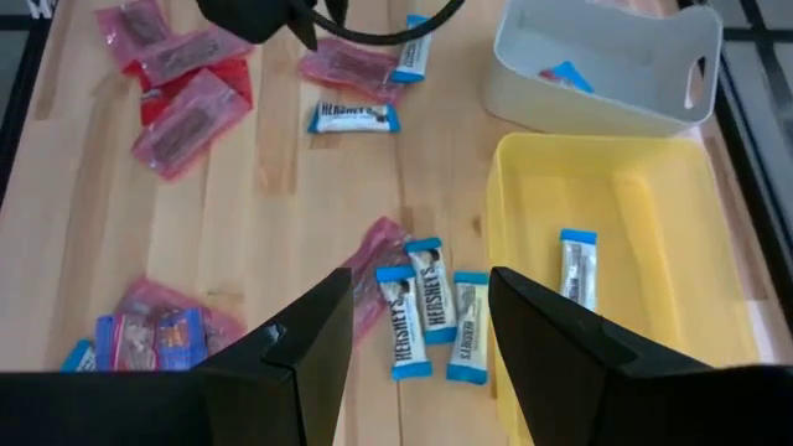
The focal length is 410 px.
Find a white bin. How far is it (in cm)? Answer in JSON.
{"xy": [635, 53], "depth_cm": 43.7}
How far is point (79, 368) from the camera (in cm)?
32.2
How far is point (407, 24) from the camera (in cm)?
45.4
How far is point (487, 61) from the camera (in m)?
0.443
